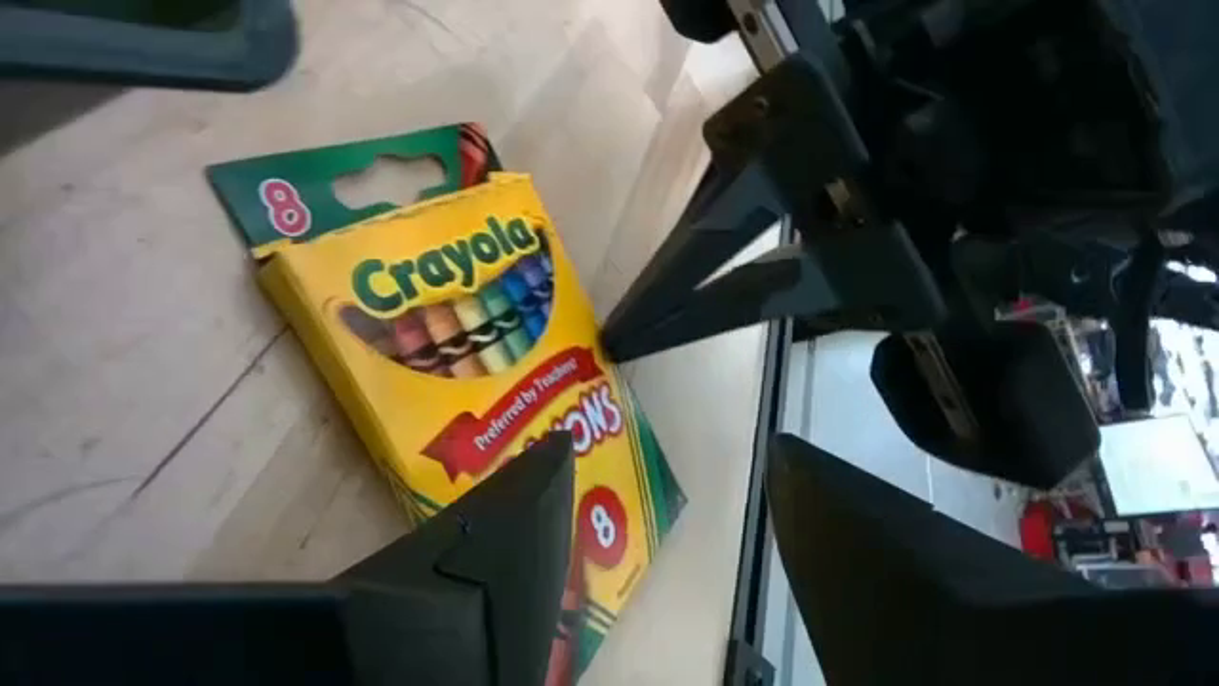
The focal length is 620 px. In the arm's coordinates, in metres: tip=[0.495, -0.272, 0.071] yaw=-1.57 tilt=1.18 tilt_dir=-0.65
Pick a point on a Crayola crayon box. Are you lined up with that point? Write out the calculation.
Crayola crayon box: pixel (429, 296)
Spot straight below the gripper: (493, 491)
Error right in the image ≈ -0.031 m
Error up in the image ≈ 0.030 m
Image right, in the arm's axes = (cos(yaw), sin(yaw)) = (cos(-1.57), sin(-1.57)) = (0.001, -1.000)
Image up, in the arm's axes = (-sin(yaw), cos(yaw)) = (1.000, 0.001)
Move = error right * image right + error up * image up = -0.031 * (0.001, -1.000) + 0.030 * (1.000, 0.001) = (0.030, 0.031) m
Goal = tip + move = (0.495, -0.272) + (0.030, 0.031) = (0.525, -0.241) m
Distance to move = sqrt(0.030^2 + 0.031^2) = 0.043 m
Lined up (within 0.02 m)? 0.043 >= 0.02, so no
